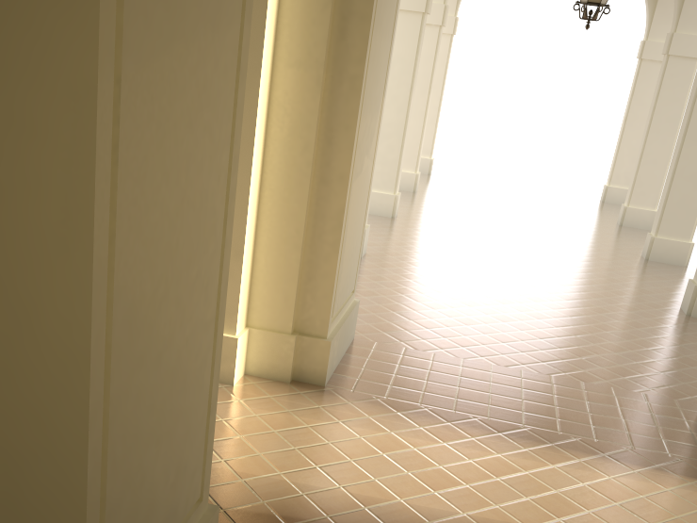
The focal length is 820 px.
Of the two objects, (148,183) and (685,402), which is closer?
(148,183)

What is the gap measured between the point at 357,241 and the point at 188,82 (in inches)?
197

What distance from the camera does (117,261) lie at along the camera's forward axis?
2631mm

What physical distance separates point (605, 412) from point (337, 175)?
10.7 feet

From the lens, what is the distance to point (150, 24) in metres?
2.64

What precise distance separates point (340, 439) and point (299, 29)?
123 inches

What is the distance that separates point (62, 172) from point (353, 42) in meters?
4.53

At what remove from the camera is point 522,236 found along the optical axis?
16.0 metres

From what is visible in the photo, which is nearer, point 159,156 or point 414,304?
point 159,156

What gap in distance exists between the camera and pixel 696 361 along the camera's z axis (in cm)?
956

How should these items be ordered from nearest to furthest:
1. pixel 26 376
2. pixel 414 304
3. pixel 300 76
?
pixel 26 376
pixel 300 76
pixel 414 304

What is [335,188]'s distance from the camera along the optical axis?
22.6ft

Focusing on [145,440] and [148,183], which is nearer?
[148,183]

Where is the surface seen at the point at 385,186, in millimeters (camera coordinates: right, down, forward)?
(689, -1384, 15941)

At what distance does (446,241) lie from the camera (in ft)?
47.4

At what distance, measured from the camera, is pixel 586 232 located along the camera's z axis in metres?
17.5

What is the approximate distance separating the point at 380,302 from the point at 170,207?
23.6 feet

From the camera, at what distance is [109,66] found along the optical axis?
2.41m

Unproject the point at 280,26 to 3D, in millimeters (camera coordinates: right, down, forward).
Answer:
(-528, -1763, 6620)

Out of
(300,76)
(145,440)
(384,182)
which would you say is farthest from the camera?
(384,182)

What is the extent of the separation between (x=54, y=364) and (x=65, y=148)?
0.67m

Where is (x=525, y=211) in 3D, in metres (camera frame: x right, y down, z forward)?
(3.96, -1.08, 19.14)

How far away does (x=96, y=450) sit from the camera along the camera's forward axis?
267 centimetres
